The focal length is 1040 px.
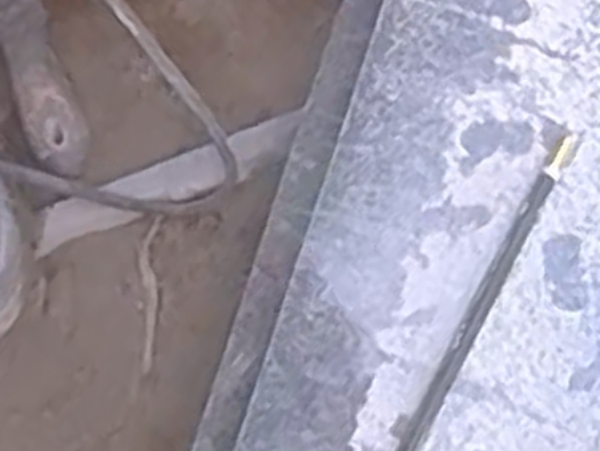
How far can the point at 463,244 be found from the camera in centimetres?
41.9

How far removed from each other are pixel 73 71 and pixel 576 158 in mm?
300

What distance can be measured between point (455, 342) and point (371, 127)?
0.307ft

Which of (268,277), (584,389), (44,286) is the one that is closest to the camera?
(584,389)

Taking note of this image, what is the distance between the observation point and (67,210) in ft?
1.882

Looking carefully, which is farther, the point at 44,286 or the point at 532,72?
the point at 44,286

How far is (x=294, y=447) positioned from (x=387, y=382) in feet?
0.142

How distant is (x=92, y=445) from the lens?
54.3 cm

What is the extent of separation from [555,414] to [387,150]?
123 millimetres

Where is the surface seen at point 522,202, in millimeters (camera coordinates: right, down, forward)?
(90, -9, 419)

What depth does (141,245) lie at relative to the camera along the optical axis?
56.4cm

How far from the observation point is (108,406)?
21.50 inches

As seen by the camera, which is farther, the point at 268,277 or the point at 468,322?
the point at 268,277

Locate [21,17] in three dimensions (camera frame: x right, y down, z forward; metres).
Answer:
(-0.161, -0.121, 0.606)

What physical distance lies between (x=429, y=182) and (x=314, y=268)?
0.058 m

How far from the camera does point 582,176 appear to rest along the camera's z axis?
419mm

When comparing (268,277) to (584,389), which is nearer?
(584,389)

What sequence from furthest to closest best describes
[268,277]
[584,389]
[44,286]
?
[44,286], [268,277], [584,389]

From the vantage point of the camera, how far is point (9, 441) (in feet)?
1.829

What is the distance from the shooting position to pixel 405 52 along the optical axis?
1.423 ft

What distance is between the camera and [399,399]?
41.0 centimetres

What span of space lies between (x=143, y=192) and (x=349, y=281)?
0.565 ft

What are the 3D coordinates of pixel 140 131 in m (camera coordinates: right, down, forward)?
(-0.087, -0.052, 0.574)
